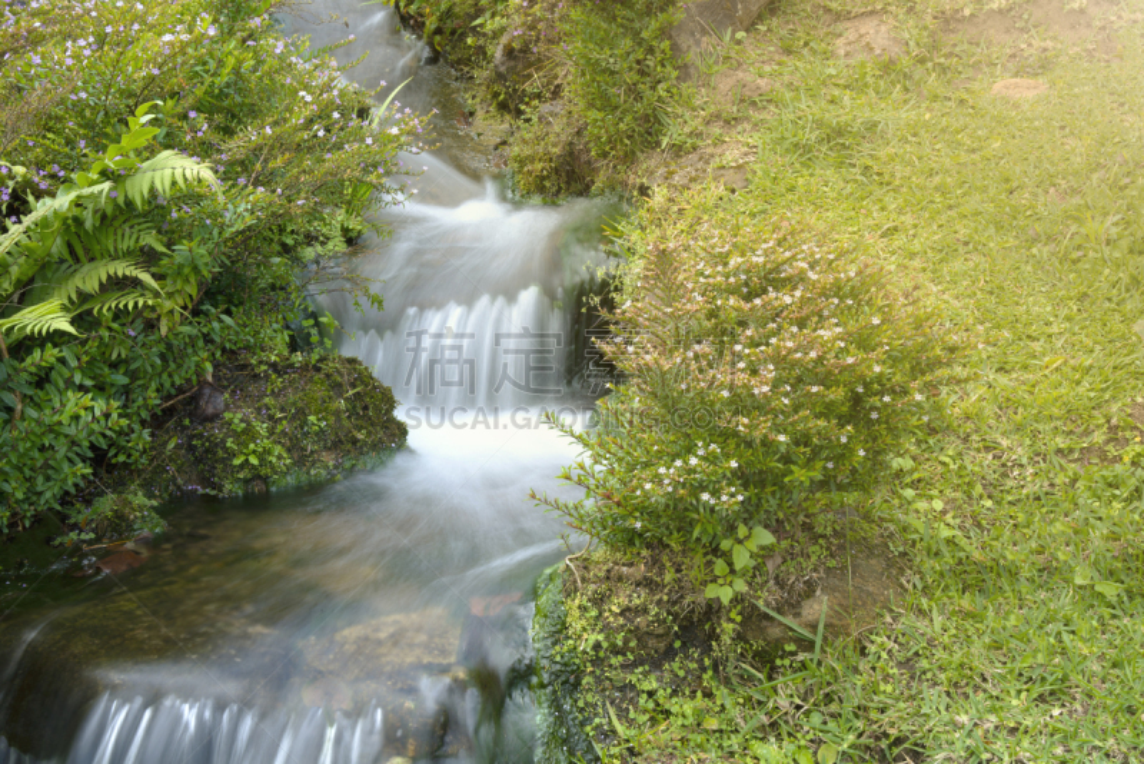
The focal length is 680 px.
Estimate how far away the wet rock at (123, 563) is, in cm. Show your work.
Edge pixels: (99, 568), (140, 554)
True size ≈ 24.6 cm
Apparent size = sqrt((140 - 99)^2 + (568 - 554)^2) = 43 px
Depth = focal length * true size / apparent size = 680 * 24.6 / 43 = 389.0 cm
